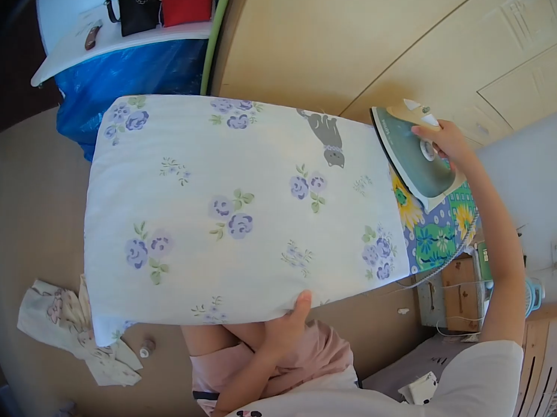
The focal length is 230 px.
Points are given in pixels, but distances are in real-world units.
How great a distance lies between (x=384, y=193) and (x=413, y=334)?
0.959m

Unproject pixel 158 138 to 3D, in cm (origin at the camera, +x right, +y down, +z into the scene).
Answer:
(-15.9, -9.2, 26.4)

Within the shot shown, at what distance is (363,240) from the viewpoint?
343 millimetres

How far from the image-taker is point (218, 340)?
367mm

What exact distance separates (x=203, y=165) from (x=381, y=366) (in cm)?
102.8

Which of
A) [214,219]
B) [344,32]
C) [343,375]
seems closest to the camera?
[214,219]

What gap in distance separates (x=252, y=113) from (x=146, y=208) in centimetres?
20.0

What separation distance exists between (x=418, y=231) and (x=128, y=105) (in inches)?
21.44

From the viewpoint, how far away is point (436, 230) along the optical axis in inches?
16.09

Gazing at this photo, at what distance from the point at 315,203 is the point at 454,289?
2.795 feet

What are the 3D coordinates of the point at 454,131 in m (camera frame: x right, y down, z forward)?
(0.294, -0.139, 0.293)

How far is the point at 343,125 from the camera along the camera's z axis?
0.387 m

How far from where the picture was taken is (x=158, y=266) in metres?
0.232

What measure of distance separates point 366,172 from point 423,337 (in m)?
1.001

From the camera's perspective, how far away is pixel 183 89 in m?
0.541

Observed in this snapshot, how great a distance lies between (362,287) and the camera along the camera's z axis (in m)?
0.323

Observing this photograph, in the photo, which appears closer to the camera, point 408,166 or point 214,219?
point 214,219

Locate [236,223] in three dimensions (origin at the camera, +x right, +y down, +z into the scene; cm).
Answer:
(-5.1, 1.8, 28.2)

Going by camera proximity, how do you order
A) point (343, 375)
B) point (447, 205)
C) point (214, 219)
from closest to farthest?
1. point (214, 219)
2. point (343, 375)
3. point (447, 205)

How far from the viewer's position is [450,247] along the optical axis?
41.1 cm

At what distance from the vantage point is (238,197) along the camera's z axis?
288 millimetres

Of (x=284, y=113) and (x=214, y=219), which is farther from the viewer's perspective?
(x=284, y=113)
